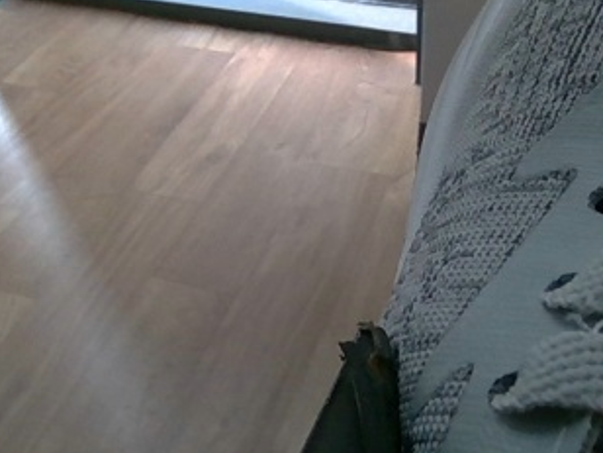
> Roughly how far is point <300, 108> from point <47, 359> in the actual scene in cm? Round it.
54
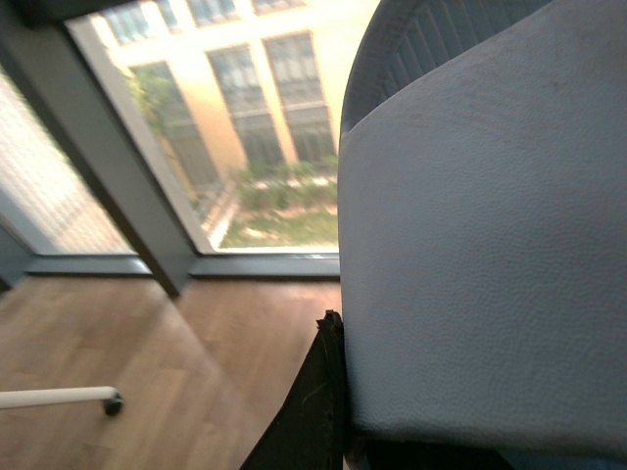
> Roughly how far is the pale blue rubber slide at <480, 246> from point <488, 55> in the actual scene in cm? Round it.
3
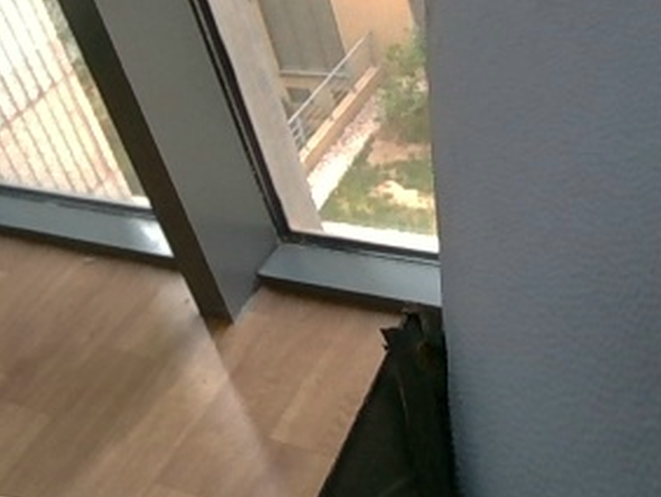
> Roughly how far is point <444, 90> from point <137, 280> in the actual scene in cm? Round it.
147
